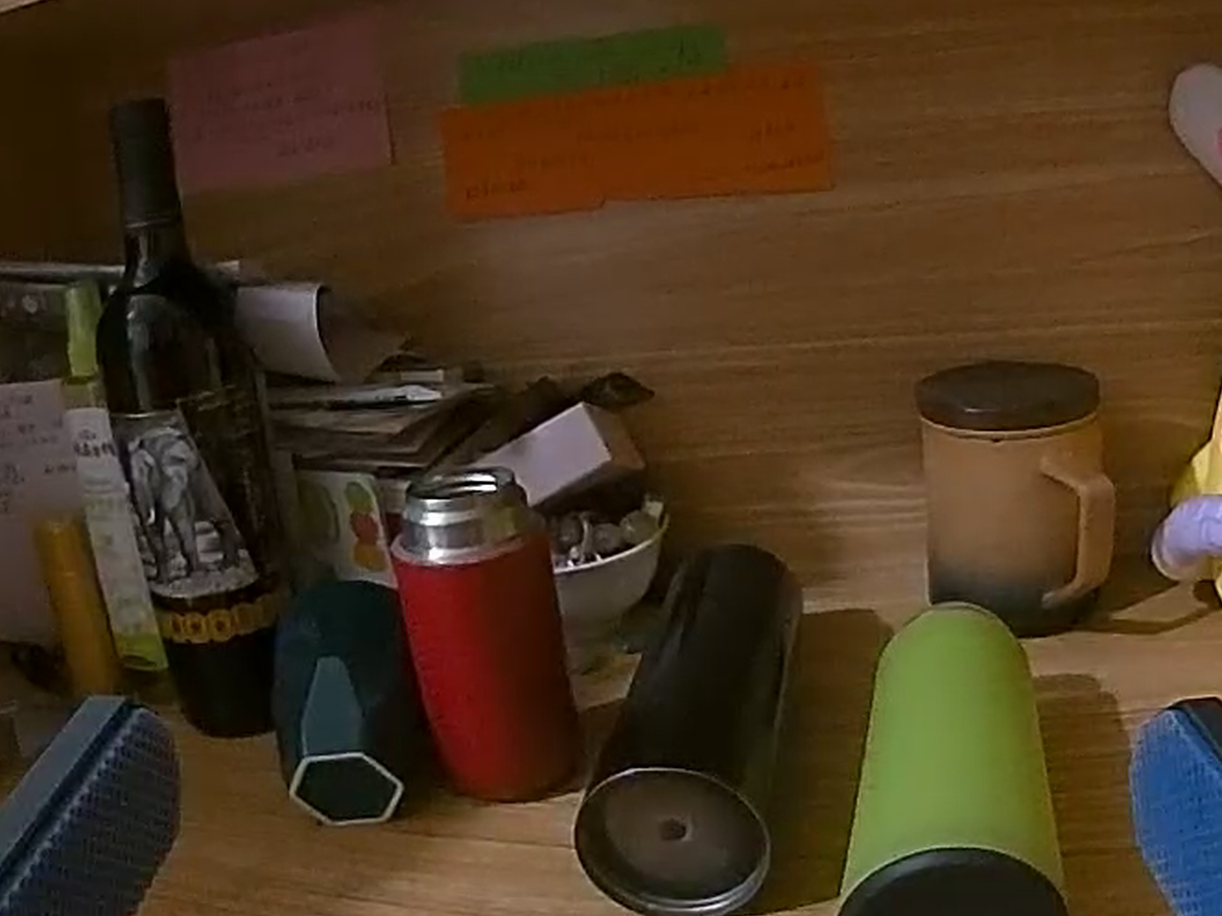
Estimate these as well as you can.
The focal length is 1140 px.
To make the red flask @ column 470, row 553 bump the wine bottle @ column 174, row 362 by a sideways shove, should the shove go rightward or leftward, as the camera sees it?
Leftward
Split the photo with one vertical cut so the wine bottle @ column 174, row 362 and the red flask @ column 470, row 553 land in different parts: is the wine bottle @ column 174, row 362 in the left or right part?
Left
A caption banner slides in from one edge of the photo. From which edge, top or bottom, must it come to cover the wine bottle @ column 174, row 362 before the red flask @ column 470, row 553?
Top
